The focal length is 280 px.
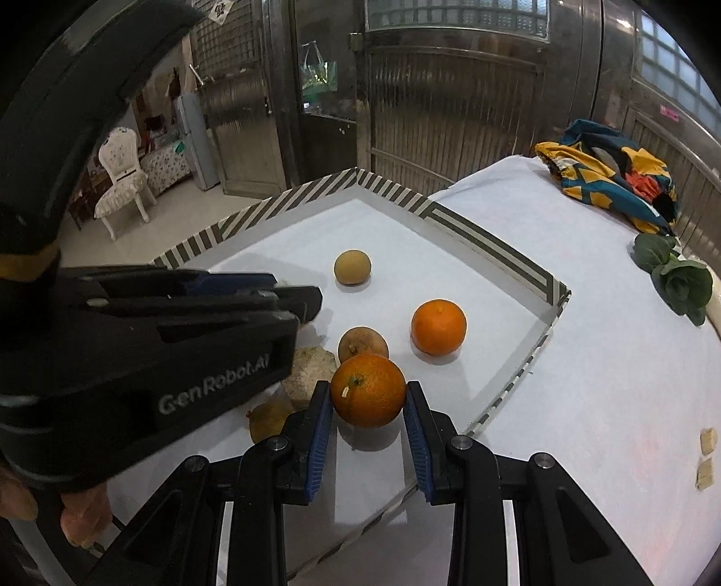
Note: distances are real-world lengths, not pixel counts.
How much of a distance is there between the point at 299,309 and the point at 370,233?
0.138 m

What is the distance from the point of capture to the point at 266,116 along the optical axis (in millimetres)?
1325

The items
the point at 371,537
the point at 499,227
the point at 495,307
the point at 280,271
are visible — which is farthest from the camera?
the point at 499,227

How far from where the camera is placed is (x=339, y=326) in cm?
17.5

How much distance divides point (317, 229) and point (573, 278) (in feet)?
0.799

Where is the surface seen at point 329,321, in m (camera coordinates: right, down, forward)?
(-0.021, 0.001, 0.177)

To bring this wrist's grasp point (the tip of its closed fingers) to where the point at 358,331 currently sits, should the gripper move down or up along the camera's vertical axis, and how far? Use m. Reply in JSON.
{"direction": "up", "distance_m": 0.031}

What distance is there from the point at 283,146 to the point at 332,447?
73.36 inches

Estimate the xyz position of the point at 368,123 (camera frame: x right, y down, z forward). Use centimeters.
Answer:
(2.3, -75.5, 87.6)

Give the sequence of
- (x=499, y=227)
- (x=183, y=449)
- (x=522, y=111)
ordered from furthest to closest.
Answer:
(x=522, y=111) > (x=499, y=227) > (x=183, y=449)

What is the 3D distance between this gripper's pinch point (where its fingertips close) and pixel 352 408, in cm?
2.4

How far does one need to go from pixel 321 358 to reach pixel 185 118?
259.9cm

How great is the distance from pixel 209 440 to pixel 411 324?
0.461 feet

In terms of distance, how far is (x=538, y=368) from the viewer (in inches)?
6.00

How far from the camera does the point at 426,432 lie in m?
0.084

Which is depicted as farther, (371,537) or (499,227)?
(499,227)

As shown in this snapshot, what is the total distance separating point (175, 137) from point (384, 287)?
3.810 m

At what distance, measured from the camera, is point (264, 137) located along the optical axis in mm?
1461

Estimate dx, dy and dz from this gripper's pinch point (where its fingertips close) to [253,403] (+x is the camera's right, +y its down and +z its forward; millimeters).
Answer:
(-62, 10, 13)

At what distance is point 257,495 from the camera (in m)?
0.056

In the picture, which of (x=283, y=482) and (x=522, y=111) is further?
(x=522, y=111)

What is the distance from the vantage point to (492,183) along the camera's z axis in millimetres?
318

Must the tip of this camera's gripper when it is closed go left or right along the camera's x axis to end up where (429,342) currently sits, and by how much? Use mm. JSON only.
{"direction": "right", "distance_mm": 35}

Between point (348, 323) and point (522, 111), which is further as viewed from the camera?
point (522, 111)

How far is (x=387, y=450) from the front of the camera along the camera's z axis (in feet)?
0.417

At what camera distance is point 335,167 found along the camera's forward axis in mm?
1426

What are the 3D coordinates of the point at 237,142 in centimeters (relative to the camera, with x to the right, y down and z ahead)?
(-91.6, -130.9, 158.8)
